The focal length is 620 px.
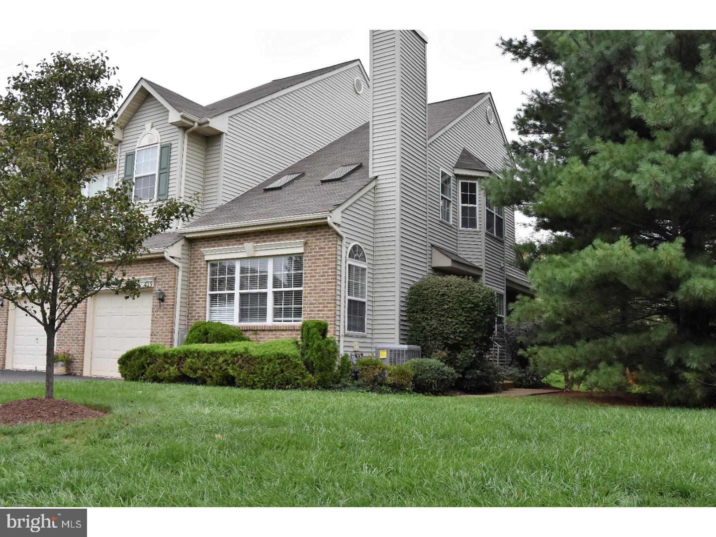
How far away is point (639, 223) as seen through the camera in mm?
9906

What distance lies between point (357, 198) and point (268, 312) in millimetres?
3050

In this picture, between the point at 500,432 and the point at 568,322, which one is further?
the point at 568,322

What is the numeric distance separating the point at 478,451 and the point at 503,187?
22.9ft

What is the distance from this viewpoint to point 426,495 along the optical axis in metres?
3.93

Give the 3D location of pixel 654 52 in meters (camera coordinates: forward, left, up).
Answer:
(9.43, -4.49, 3.26)

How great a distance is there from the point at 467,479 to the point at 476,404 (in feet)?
14.7

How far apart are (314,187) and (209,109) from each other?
5.11 m

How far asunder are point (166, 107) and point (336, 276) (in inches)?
272

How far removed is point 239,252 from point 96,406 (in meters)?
6.10

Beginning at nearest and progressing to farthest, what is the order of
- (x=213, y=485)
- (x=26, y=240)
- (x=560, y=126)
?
(x=213, y=485), (x=26, y=240), (x=560, y=126)

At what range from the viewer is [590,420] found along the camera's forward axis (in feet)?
22.6

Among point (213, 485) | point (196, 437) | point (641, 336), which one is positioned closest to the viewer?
point (213, 485)

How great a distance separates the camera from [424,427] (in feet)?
19.8

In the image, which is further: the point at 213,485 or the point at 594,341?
the point at 594,341

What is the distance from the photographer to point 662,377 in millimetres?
9438

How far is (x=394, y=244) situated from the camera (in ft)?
44.3

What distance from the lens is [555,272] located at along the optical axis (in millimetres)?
8984

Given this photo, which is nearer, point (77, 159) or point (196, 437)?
point (196, 437)

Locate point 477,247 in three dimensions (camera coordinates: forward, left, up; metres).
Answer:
(16.72, -3.21, 0.57)

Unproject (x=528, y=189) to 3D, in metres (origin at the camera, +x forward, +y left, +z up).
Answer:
(11.03, -3.01, 1.40)

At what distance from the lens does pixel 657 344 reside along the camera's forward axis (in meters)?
9.01

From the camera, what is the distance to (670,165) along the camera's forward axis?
8547 millimetres
